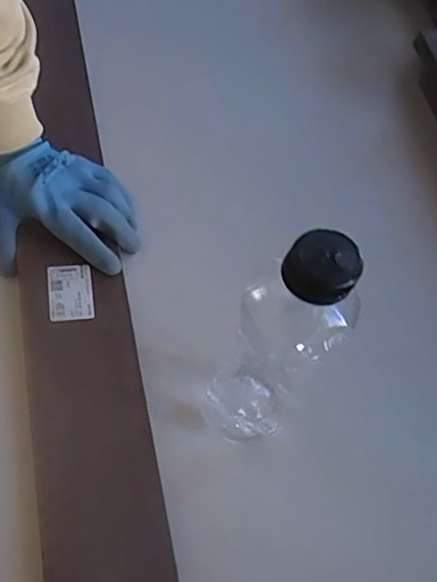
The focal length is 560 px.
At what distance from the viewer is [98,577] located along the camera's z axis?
38.4 centimetres

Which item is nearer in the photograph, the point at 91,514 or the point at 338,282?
the point at 338,282

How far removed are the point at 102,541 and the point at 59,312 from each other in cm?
21.0

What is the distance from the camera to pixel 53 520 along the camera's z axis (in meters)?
0.403

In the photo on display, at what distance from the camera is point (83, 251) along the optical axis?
531 millimetres

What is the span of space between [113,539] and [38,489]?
73 mm

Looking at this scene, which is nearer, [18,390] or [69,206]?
[18,390]

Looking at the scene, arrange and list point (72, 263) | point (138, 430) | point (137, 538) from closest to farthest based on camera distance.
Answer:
1. point (137, 538)
2. point (138, 430)
3. point (72, 263)

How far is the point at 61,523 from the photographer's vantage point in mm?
403

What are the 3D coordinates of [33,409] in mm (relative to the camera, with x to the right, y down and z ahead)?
(-157, 100, 453)

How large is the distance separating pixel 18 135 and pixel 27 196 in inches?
2.38

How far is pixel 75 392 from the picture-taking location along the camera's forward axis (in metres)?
0.463

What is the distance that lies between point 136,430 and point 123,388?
4.0 centimetres

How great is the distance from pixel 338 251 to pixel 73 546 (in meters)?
0.283

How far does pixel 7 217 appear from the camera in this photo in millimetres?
539

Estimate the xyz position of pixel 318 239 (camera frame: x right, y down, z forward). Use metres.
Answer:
(0.051, -0.025, 0.321)

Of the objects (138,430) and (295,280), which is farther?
(138,430)

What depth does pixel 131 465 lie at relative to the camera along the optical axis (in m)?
0.433

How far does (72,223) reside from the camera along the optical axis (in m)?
0.530

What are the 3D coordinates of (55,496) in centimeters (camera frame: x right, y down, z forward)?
(-12.8, 16.2, 41.4)

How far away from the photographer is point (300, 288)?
316 millimetres

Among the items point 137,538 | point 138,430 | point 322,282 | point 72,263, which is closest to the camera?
point 322,282
